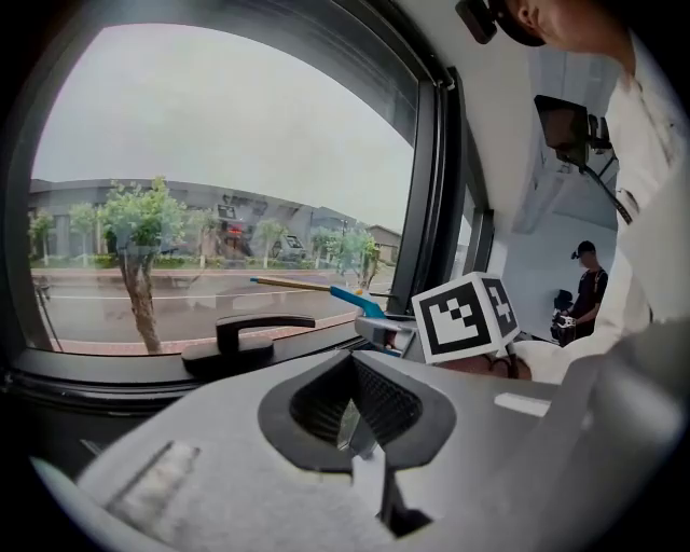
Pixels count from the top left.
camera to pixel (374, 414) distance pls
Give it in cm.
approximately 7.6 cm
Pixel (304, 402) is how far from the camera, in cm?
approximately 6.1 cm
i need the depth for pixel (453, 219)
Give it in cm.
approximately 35.6 cm
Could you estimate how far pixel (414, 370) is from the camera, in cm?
approximately 7.5 cm
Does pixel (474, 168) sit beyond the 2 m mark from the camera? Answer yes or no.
no
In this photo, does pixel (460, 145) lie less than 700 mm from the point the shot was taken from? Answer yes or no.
yes
